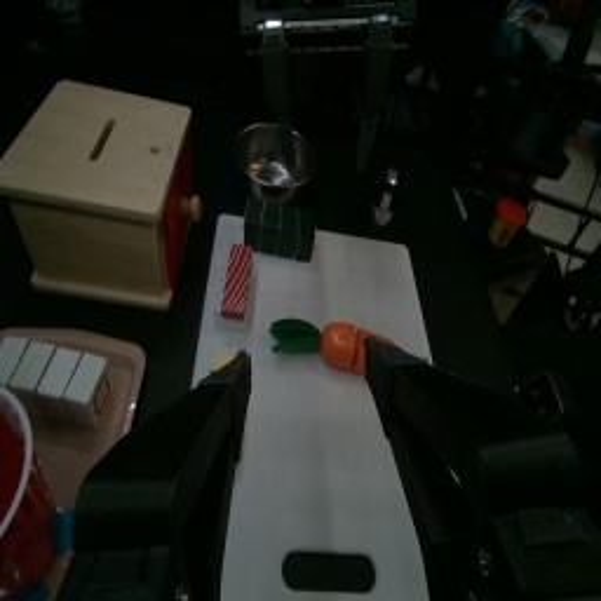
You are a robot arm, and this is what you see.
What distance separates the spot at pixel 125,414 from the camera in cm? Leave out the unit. 32.1
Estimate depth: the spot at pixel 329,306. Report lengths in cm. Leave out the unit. 43.5
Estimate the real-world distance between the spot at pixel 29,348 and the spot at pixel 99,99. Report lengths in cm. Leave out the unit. 20.1
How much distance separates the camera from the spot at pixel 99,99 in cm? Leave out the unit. 37.7
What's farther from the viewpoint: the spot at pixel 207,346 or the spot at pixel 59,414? spot at pixel 207,346
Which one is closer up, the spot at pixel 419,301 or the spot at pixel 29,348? spot at pixel 29,348
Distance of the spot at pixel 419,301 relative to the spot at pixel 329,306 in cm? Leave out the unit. 12.0
